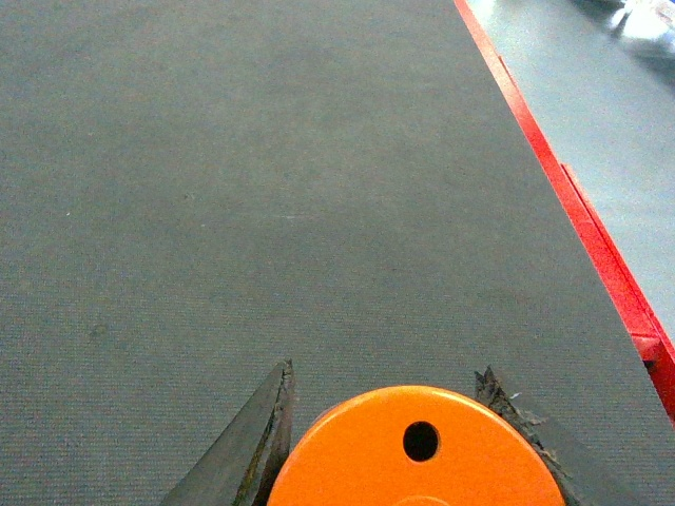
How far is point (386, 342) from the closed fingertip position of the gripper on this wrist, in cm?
19.6

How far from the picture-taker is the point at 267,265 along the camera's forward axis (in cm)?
32.1

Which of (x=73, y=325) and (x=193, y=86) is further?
(x=193, y=86)

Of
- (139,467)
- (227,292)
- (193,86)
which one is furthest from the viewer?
(193,86)

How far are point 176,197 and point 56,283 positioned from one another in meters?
0.11

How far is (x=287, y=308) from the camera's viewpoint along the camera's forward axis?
0.30m

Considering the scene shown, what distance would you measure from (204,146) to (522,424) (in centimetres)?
39.7

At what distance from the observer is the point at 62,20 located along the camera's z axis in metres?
0.53

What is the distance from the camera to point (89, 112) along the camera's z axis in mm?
417

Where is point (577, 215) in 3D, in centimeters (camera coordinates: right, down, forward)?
(23.7, -4.8, 42.4)

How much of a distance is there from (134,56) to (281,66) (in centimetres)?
17.3

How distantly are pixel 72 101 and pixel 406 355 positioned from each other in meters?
0.41

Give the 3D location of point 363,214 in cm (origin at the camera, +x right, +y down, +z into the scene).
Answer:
(1.8, -4.3, 37.4)

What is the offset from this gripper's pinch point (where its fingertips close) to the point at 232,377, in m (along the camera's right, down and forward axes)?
(-0.078, 0.049, 0.162)

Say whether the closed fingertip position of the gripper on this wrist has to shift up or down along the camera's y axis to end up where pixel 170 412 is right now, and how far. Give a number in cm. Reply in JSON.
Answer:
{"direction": "down", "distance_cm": 6.5}

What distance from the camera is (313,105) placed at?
1.582ft

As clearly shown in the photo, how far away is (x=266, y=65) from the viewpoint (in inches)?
20.82

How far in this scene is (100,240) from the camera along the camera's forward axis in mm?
316

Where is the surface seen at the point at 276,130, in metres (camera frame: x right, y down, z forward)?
(-0.069, -0.139, 0.439)

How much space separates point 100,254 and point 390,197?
0.802ft

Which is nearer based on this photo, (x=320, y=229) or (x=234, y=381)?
(x=234, y=381)

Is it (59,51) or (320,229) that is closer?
(320,229)

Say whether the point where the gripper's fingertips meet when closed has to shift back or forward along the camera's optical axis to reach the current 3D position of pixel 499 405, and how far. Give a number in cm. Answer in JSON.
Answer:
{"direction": "back", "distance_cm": 2.2}

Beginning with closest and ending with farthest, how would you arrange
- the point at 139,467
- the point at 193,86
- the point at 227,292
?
the point at 139,467 → the point at 227,292 → the point at 193,86

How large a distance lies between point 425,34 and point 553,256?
469 mm

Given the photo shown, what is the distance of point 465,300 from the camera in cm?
32.8

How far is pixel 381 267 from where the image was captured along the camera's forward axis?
33.7cm
